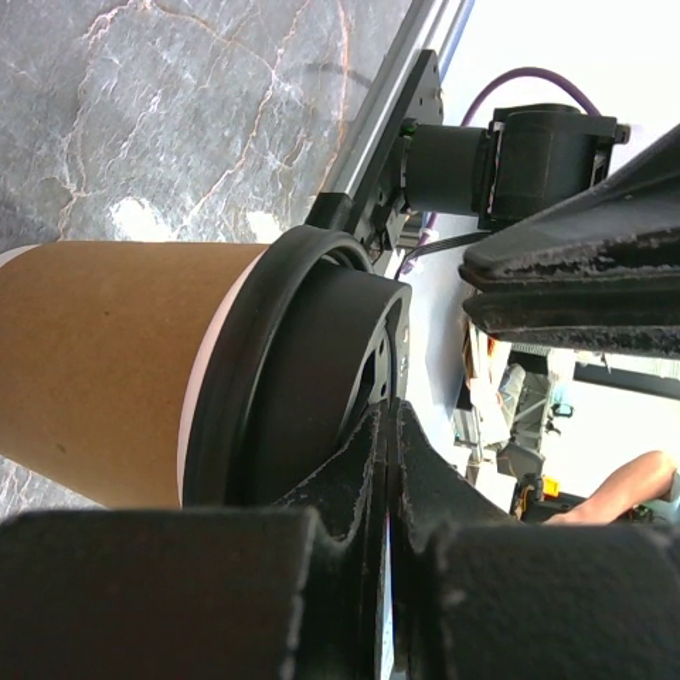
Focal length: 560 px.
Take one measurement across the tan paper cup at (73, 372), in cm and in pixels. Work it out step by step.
True size ≈ 5.8 cm
Edge pixels: (40, 472), (117, 242)
Size in pixels = √((117 − 40)² + (472 − 242)²) = 243 px
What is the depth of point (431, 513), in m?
0.08
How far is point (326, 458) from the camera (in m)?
0.10
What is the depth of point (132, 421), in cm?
10.4
